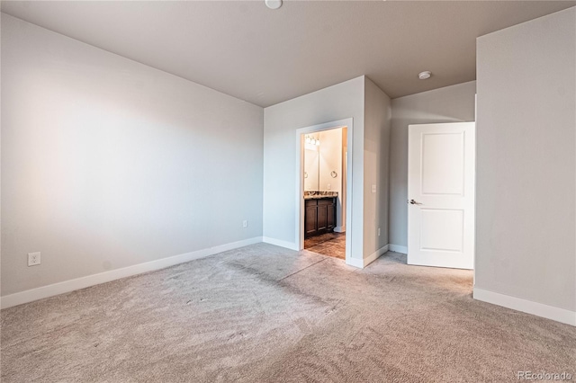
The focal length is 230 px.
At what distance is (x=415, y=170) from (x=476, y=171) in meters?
1.03

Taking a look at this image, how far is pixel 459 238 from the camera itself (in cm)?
322

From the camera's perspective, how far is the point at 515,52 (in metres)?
2.21

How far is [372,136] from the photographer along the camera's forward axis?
3465 mm

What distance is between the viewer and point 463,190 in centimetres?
318

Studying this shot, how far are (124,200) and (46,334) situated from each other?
1461mm

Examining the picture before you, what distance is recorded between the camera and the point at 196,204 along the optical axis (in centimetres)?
358

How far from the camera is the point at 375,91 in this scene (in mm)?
3533

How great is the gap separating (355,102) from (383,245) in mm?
2366

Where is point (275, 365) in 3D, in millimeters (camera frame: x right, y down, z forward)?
(-77, 1101, 1485)

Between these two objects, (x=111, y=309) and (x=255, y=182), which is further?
(x=255, y=182)

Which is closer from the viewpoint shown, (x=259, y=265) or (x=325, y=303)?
(x=325, y=303)

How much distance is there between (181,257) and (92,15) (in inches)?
113

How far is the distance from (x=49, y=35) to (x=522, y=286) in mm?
5169

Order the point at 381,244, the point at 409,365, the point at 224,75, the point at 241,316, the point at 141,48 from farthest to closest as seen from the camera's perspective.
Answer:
1. the point at 381,244
2. the point at 224,75
3. the point at 141,48
4. the point at 241,316
5. the point at 409,365

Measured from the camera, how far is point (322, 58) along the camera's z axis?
281 centimetres

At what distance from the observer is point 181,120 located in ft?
11.1

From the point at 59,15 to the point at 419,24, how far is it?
3.34m

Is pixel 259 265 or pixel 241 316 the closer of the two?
pixel 241 316

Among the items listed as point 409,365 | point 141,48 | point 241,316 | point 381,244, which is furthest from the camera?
point 381,244

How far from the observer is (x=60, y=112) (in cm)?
242

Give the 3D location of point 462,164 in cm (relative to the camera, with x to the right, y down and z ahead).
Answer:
(236, -37, 318)

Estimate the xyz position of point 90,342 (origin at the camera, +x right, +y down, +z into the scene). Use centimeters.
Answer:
(-142, 109, 169)
